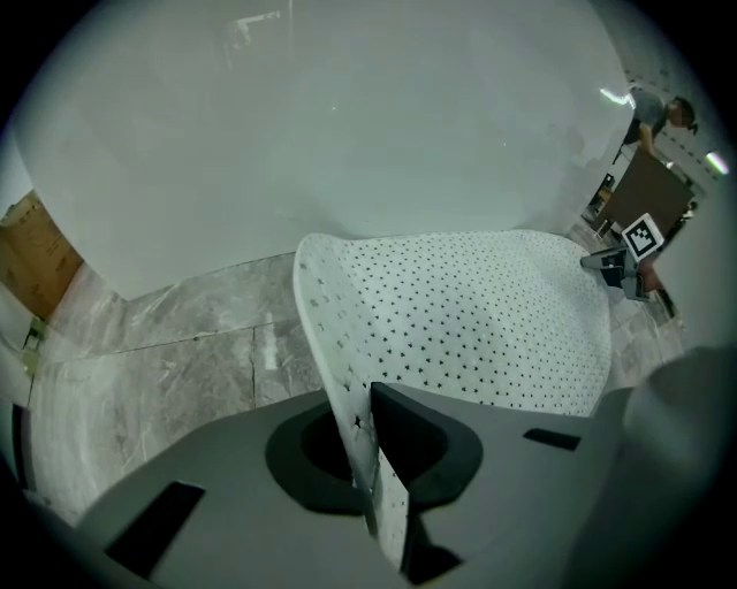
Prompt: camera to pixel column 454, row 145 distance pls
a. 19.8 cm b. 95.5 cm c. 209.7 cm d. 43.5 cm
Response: a.

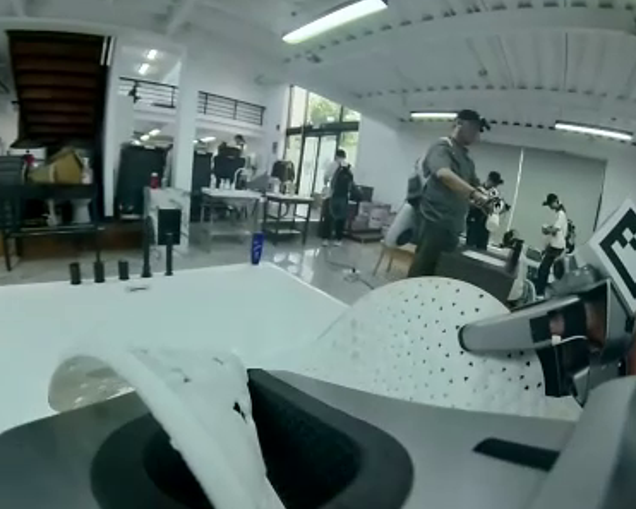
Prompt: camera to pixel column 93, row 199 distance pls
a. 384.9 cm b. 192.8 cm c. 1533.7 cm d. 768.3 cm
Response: b.

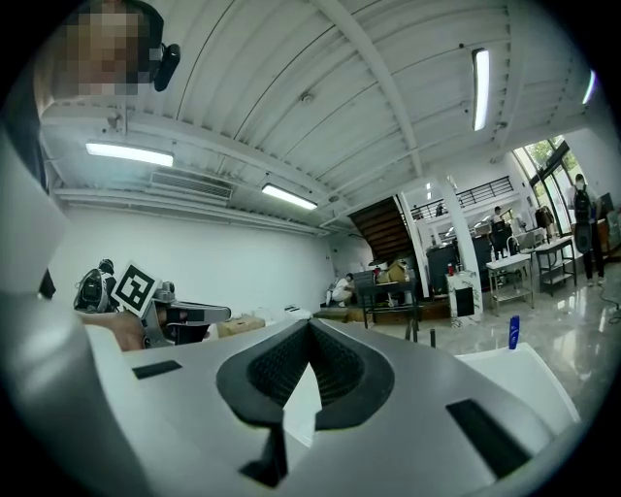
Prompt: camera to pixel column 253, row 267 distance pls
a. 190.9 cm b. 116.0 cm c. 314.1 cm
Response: c.

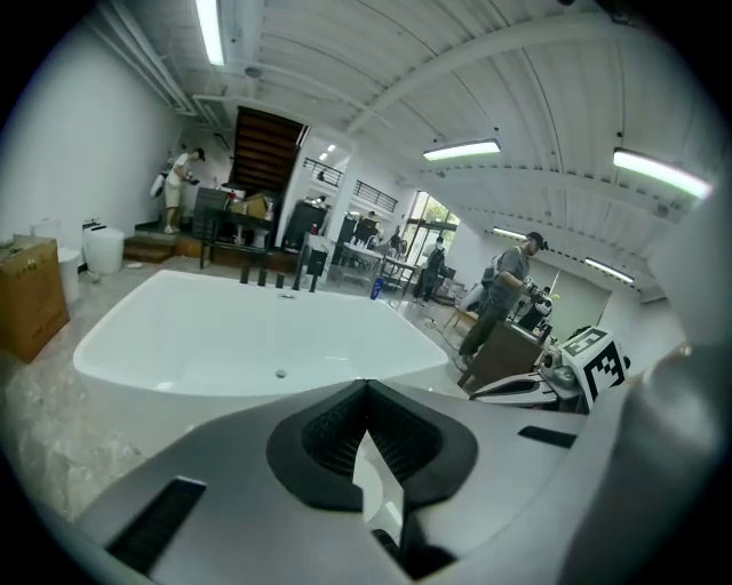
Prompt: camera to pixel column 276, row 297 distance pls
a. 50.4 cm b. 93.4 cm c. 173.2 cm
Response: b.

